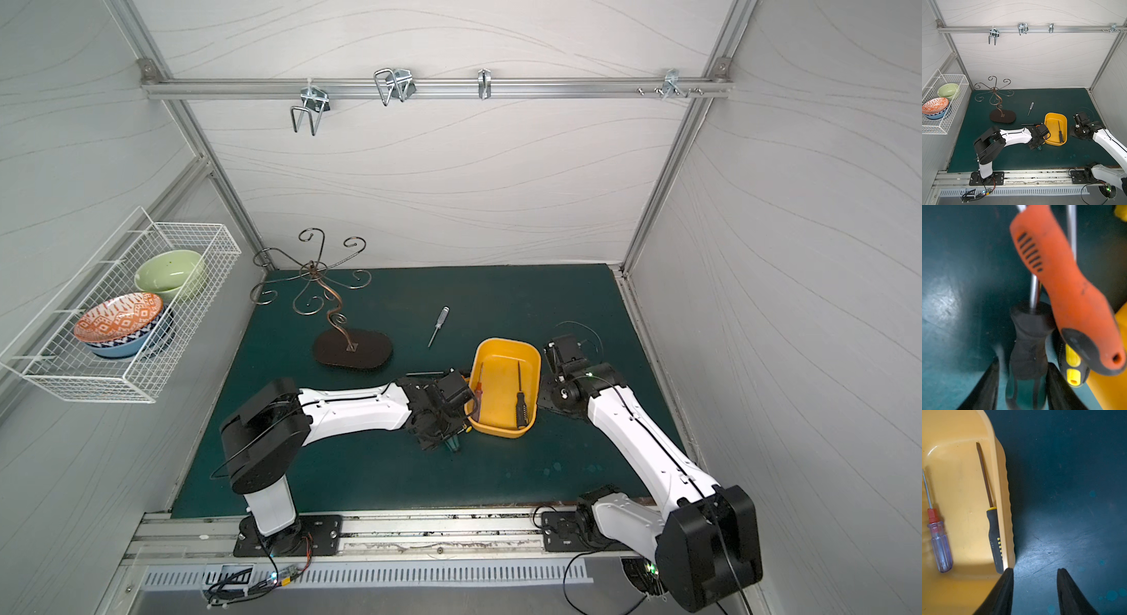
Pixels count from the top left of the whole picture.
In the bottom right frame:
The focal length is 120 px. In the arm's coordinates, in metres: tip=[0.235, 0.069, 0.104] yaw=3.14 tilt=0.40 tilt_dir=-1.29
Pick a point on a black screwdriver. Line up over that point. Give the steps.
Black screwdriver: at (994, 534)
Where the gripper would land: (1040, 538)
Gap right in the image ≈ -0.069 m
Gap up in the image ≈ 0.012 m
Image right, in the arm's axes = (cos(yaw), sin(yaw)) = (cos(3.14), sin(3.14)) = (-1.000, 0.002)
Image up, in the arm's axes = (-sin(yaw), cos(yaw)) = (-0.002, -1.000)
Move = gap right × image right + gap up × image up = -0.069 × (-1.000, 0.002) + 0.012 × (-0.002, -1.000) = (0.069, -0.012) m
New position = tip + move = (0.235, 0.069) + (0.069, -0.012) = (0.304, 0.057) m
Distance to move = √(0.069² + (-0.012)²) = 0.070 m
Lined up before the move (within 0.02 m)? 0.070 ≥ 0.02, so no
